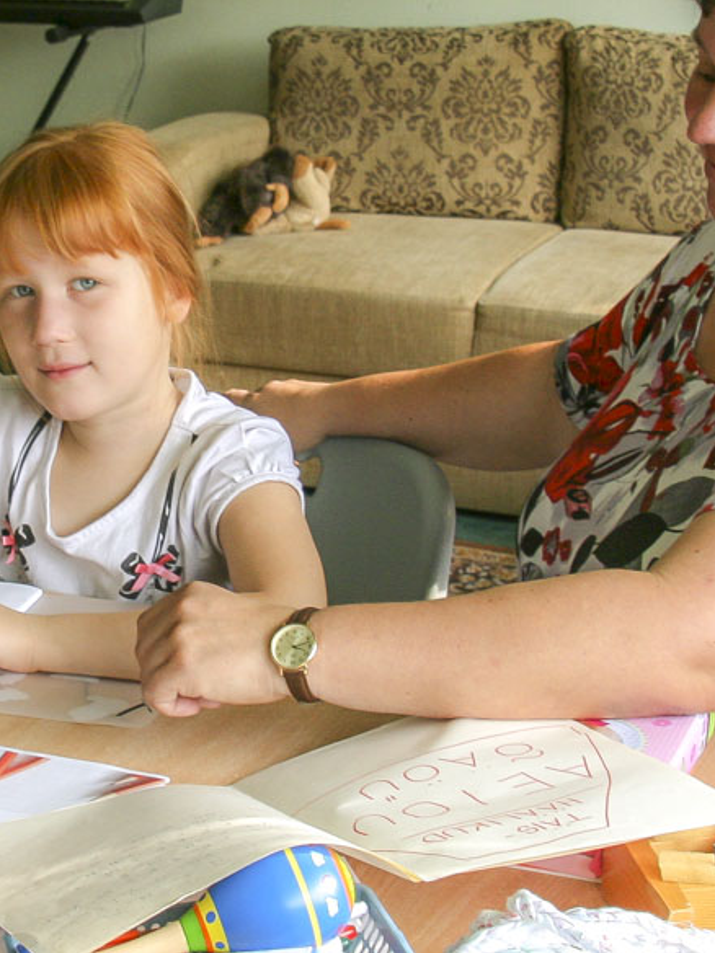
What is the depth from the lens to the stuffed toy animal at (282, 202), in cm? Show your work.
Edges: (199, 240), (347, 222)
True size across the view ~ 34.8 cm
Size in pixels = sqrt((347 - 199)**2 + (240 - 222)**2) = 149 px
Focal length ~ 1590 px
Distance from the camera = focal length * true size / size in pixels = 1590 * 34.8 / 149 = 371.4 cm
